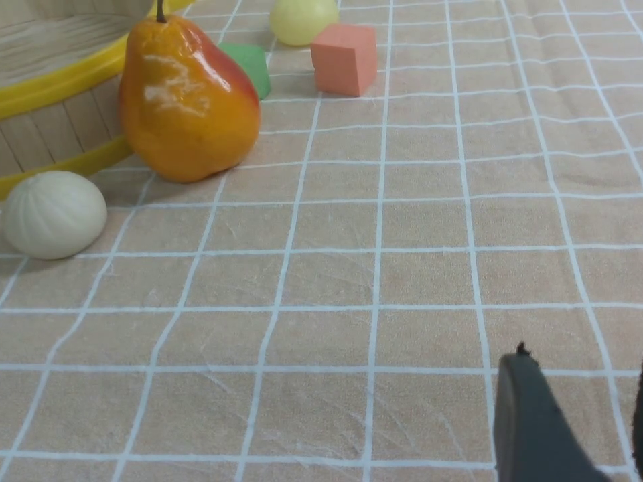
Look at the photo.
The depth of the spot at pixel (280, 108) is 0.444 m.
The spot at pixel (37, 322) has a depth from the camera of 0.314 m.
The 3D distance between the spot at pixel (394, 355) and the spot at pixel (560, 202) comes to 0.137 m.
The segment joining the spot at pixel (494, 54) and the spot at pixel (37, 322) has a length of 0.363 m.
